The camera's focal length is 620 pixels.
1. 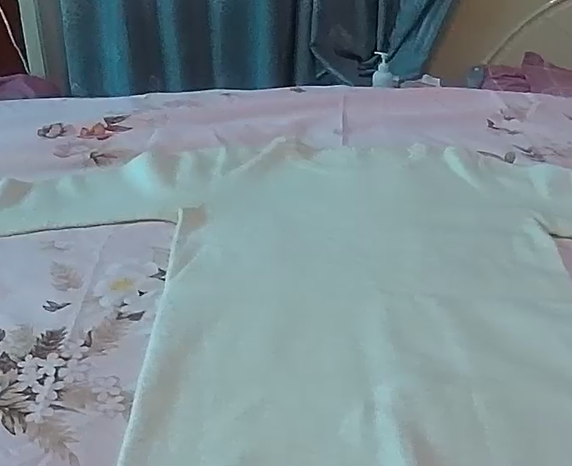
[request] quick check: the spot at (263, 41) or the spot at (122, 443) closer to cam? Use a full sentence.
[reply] When the spot at (263, 41) and the spot at (122, 443) are compared by distance to the camera, the closer is the spot at (122, 443).
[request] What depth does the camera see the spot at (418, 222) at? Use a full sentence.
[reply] The z-distance from the camera to the spot at (418, 222) is 60.3 cm.
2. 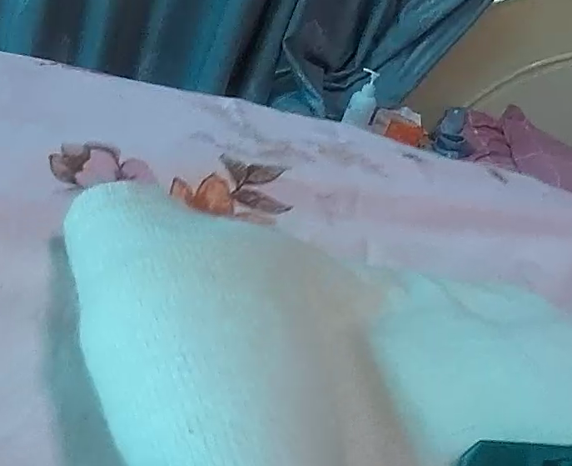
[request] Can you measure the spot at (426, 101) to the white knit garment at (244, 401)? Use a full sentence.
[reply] The white knit garment at (244, 401) lies at a distance from the spot at (426, 101) of about 164.4 cm.
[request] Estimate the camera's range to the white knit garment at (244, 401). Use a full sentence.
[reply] In camera coordinates, the white knit garment at (244, 401) has a depth of 13.3 cm.
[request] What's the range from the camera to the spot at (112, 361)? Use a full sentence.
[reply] In camera coordinates, the spot at (112, 361) has a depth of 14.6 cm.
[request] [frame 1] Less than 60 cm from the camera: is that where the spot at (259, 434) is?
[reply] yes
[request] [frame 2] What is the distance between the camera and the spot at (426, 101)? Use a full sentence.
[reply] The spot at (426, 101) appears at a camera distance of 167.5 cm.
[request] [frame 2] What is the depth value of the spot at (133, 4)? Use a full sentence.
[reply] Judging by eye, the spot at (133, 4) is 136.4 cm from the camera.
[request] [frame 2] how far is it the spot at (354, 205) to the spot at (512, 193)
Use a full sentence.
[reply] Measured in 3D, the distance from the spot at (354, 205) to the spot at (512, 193) is 19.7 cm.
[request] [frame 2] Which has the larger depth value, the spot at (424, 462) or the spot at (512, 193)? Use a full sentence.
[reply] From the camera's viewpoint, the farther of the spot at (424, 462) and the spot at (512, 193) is the spot at (512, 193).
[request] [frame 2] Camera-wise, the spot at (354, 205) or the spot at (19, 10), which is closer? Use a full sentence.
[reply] Depth-wise, of the spot at (354, 205) and the spot at (19, 10), the nearer is the spot at (354, 205).
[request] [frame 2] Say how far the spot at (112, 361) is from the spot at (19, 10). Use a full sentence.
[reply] The vector from the spot at (112, 361) to the spot at (19, 10) has a length of 137.0 cm.
